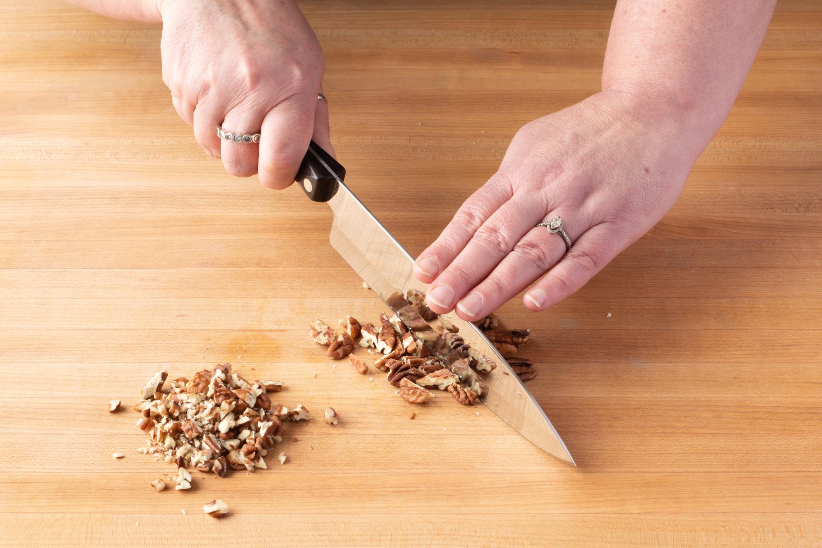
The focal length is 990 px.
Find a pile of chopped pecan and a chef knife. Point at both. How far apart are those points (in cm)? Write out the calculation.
Pile of chopped pecan: at (417, 355), depth ≈ 53.0 cm
Chef knife: at (399, 279), depth ≈ 53.3 cm
Difference in the image plane ≈ 4.2 cm
Depth difference = 53.3 - 53.0 = 0.3 cm
Distance = √(difference in the image plane² + depth difference²) = √(4.2² + 0.3²) = 4.2 cm
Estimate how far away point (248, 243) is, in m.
0.587
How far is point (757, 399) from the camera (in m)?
0.518
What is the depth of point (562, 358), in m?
0.535
